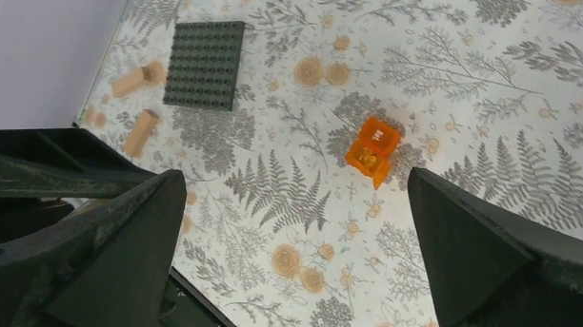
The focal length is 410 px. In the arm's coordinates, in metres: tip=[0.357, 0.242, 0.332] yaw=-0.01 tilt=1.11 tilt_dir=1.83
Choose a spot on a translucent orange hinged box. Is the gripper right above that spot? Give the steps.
Translucent orange hinged box: pixel (373, 145)
Where the gripper would land: (449, 189)
Error right in the picture ≈ -0.071 m
Error up in the picture ≈ 0.048 m
Picture right, in the arm's axes = (cos(yaw), sin(yaw)) = (cos(-0.01), sin(-0.01)) = (1.000, -0.010)
Picture up, in the arm's axes = (-sin(yaw), cos(yaw)) = (0.010, 1.000)
Move = error right × picture right + error up × picture up = -0.071 × (1.000, -0.010) + 0.048 × (0.010, 1.000) = (-0.071, 0.049) m
Goal = tip + move = (0.357, 0.242) + (-0.071, 0.049) = (0.286, 0.291) m
Distance to move = √((-0.071)² + 0.049²) = 0.086 m
Lined up (within 0.02 m)? 0.086 ≥ 0.02, so no
